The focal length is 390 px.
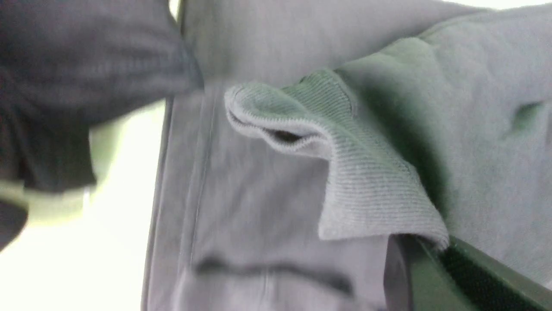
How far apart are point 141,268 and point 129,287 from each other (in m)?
0.012

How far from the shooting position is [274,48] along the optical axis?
0.682 feet

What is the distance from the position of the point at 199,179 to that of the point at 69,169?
0.063 meters

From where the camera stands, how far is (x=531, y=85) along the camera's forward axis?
22.5 cm

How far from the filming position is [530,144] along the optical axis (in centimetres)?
22.8

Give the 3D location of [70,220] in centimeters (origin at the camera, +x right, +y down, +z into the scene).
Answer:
(-10.9, 3.2, 20.5)

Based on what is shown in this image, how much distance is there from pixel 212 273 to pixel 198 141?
75 mm

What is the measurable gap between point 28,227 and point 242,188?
11.2 centimetres

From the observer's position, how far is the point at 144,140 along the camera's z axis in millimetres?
203

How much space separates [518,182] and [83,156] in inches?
9.37

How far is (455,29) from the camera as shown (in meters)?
0.222

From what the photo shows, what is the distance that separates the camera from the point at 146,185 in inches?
8.20

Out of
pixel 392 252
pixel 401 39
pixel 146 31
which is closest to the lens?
pixel 392 252

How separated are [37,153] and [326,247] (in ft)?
0.512

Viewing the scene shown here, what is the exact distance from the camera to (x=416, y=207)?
10.5cm

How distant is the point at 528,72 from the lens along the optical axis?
223mm

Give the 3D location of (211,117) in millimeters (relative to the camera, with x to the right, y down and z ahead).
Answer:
(-35, -23, 210)

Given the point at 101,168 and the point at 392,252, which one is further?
the point at 101,168

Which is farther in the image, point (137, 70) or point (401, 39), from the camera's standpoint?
point (401, 39)

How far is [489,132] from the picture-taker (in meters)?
0.219

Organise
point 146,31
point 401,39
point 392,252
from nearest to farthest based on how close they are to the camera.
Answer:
point 392,252
point 146,31
point 401,39

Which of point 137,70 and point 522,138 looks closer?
point 137,70

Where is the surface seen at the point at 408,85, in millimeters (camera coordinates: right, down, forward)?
(67, -38, 199)
